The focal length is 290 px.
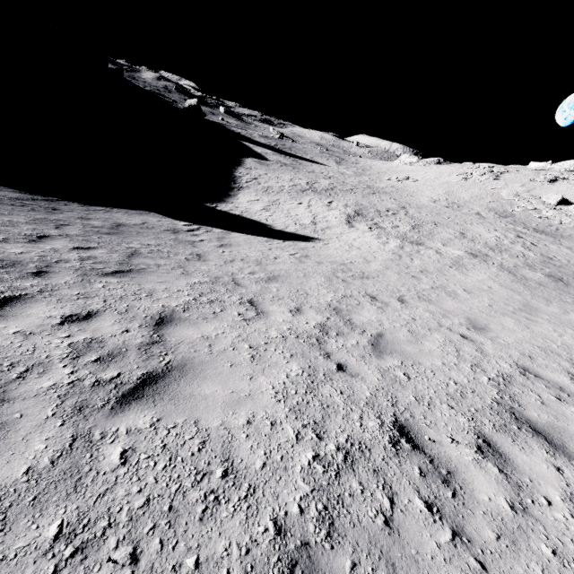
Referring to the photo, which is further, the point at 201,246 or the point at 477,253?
the point at 477,253

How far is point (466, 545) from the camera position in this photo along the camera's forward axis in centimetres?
234

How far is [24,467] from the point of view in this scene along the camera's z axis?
83.0 inches

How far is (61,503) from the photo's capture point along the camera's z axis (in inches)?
77.3

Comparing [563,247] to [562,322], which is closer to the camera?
[562,322]

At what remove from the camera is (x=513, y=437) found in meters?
3.81

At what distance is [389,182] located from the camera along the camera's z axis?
1954 inches

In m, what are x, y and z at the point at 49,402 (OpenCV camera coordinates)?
(-2.25, 1.09, 2.72)

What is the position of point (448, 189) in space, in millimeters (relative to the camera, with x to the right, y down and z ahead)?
(24801, -14908, 43969)

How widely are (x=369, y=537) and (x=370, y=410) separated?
5.33 feet

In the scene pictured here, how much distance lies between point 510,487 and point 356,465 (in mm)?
1719

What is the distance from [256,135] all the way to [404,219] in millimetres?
56509

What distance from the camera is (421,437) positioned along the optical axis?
11.4 feet

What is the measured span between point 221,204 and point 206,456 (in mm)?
20693

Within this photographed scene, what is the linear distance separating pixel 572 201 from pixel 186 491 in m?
52.3

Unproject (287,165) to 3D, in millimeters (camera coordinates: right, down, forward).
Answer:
(75, -20418, 48219)

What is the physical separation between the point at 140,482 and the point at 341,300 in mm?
6625

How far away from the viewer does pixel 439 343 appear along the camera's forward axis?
635 cm

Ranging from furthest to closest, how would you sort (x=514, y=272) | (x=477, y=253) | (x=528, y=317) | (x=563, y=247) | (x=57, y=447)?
1. (x=563, y=247)
2. (x=477, y=253)
3. (x=514, y=272)
4. (x=528, y=317)
5. (x=57, y=447)

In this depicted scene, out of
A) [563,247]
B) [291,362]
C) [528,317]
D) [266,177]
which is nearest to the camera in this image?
[291,362]

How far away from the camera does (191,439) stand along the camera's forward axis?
8.81ft

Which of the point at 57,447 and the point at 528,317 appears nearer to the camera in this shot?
the point at 57,447

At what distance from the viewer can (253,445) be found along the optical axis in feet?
9.15
